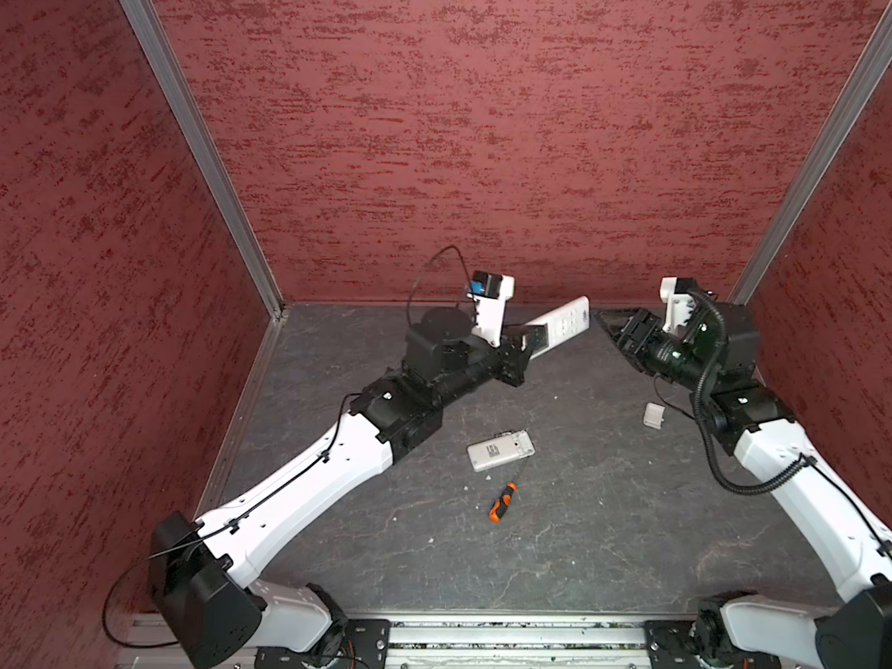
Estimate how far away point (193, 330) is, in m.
0.926
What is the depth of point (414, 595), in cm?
80.1
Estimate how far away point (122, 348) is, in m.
0.744
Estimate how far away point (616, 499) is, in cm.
91.3
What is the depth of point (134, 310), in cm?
76.7
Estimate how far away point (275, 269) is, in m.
1.189
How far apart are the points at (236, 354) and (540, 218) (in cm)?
75.3
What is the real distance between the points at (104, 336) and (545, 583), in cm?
79.4
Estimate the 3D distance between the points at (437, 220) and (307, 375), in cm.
45.9
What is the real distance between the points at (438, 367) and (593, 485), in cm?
53.8
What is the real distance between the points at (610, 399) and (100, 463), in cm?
91.3
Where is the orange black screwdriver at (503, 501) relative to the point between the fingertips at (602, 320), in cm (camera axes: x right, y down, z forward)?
-15.1, 32.6, 13.1
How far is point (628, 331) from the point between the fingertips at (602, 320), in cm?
9.0
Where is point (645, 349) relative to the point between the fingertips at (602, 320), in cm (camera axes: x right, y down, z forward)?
4.0, 4.5, -8.4
